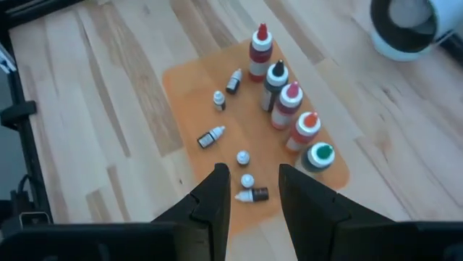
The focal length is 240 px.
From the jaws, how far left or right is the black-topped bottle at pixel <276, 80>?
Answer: 47 mm right
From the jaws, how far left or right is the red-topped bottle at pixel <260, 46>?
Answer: 29 mm right
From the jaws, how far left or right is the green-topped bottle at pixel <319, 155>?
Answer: 92 mm right
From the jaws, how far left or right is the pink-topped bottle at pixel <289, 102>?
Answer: 61 mm right
